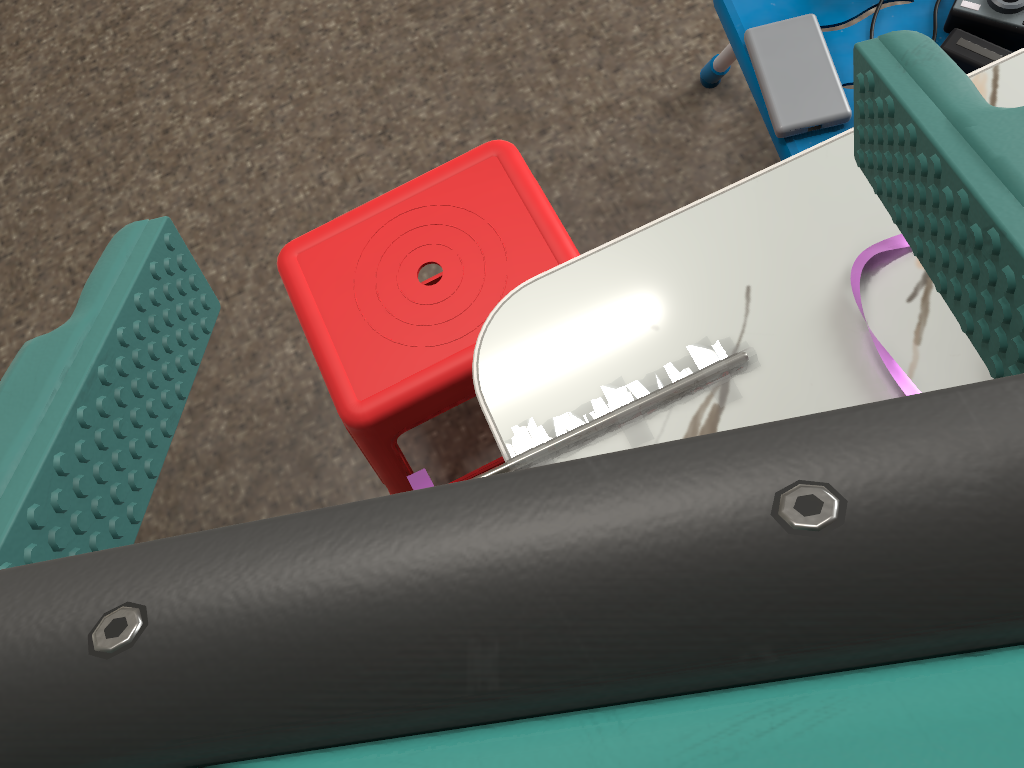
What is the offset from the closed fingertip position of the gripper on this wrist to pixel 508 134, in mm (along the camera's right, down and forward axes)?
(-4, -295, 1039)

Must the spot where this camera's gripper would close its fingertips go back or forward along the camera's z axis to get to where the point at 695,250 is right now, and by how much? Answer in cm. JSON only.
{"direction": "forward", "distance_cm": 33.0}

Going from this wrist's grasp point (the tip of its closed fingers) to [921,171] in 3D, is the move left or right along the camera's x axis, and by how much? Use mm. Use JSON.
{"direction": "right", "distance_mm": 53}

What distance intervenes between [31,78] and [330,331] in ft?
2.96

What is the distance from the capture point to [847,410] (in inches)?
2.56

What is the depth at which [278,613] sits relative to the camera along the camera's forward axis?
6.5 centimetres

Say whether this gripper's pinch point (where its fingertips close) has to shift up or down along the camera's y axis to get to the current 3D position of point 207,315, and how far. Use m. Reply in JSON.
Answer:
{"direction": "down", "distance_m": 0.021}

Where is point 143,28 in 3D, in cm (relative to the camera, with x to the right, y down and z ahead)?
(-55.5, -53.5, 136.3)

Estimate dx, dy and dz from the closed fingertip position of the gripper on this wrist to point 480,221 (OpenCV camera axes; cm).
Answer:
(-2.7, -11.3, 66.2)

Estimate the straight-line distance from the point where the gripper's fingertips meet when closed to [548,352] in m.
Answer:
0.32

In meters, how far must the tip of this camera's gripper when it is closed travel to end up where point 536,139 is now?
1.07

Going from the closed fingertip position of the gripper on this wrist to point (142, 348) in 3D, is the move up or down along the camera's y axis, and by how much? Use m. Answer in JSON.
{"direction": "down", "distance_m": 0.027}

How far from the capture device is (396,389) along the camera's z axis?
0.77 metres

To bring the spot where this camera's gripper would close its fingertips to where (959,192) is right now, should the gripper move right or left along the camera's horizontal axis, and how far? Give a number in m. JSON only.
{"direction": "right", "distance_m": 0.052}

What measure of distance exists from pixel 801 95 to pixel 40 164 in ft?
3.46

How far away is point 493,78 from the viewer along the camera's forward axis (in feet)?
4.01

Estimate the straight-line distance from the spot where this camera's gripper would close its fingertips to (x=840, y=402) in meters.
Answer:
0.33

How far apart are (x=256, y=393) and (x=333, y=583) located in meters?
1.09

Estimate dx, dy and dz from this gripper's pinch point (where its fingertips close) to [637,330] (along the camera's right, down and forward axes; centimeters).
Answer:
(6.6, 0.5, 31.9)

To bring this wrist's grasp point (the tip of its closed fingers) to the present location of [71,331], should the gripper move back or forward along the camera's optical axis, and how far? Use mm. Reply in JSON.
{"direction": "back", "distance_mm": 22}
